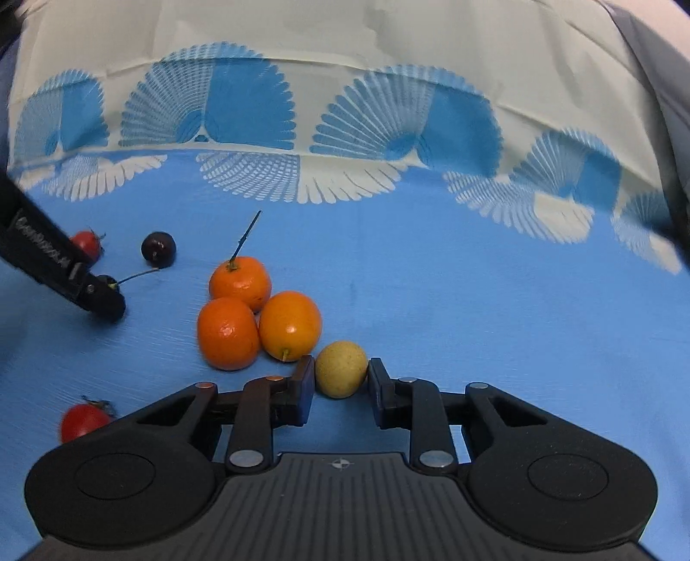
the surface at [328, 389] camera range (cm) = 13.4
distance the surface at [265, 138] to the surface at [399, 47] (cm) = 21.8
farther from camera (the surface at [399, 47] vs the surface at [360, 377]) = surface at [399, 47]
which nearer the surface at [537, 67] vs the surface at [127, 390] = surface at [127, 390]
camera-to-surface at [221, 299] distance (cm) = 16.1
